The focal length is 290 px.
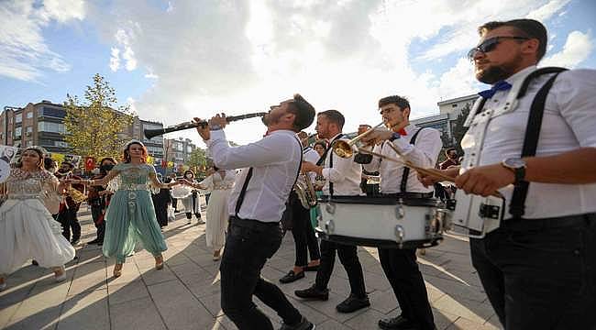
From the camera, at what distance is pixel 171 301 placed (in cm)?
377

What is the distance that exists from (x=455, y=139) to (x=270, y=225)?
1548 inches

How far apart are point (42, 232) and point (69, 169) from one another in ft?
19.6

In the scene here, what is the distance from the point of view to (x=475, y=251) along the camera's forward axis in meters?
1.58

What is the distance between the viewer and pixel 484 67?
1582 mm

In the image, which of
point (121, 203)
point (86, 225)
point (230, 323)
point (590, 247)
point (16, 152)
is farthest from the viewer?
point (86, 225)

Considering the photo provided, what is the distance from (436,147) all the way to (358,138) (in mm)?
1126

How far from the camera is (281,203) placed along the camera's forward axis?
2342 mm

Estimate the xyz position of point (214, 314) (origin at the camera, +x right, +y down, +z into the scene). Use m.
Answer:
(-0.95, 1.70, 3.32)

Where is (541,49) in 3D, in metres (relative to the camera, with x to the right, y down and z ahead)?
(1.29, -0.61, 1.55)

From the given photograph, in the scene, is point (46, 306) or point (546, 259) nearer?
point (546, 259)

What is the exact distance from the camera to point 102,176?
775cm

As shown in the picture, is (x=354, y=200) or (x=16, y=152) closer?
(x=354, y=200)

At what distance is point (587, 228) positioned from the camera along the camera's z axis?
3.97 feet

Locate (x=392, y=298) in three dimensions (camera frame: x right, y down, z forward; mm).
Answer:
(1156, 1625, 3566)

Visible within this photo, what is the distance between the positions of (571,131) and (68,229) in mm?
9668

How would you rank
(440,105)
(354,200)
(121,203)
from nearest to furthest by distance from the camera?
(354,200), (121,203), (440,105)

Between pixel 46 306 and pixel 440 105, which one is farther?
pixel 440 105

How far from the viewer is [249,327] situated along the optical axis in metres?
2.14

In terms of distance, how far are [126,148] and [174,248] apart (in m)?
2.62

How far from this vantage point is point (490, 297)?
1.55m

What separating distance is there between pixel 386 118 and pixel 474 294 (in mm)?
2496

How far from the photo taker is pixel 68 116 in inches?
914
